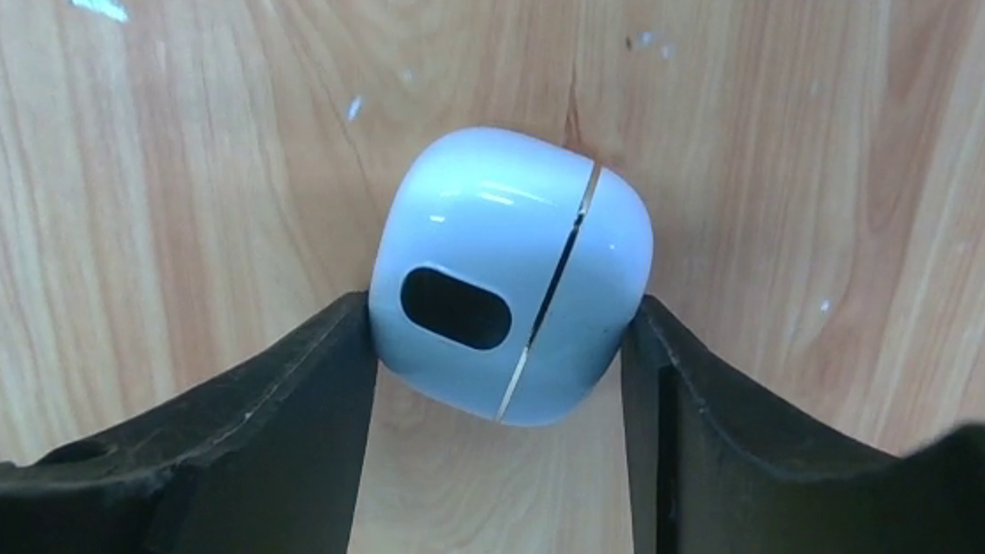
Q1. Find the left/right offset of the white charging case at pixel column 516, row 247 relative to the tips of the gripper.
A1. Around 0.6 cm to the right.

